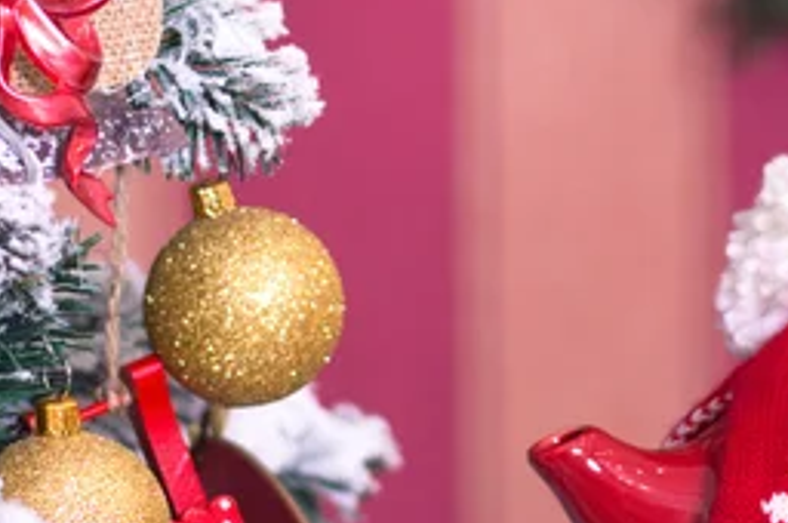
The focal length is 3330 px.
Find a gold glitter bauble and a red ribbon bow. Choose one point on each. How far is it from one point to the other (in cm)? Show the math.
Gold glitter bauble: at (244, 303), depth ≈ 107.6 cm
Red ribbon bow: at (16, 16), depth ≈ 104.3 cm
Gap in the image plane ≈ 11.5 cm
Depth gap = 107.6 - 104.3 = 3.3 cm
Total distance = √(gap in the image plane² + depth gap²) = √(11.5² + 3.3²) = 12.0 cm
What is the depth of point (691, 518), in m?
1.096
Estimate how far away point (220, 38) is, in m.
1.088
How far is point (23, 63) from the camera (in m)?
1.053
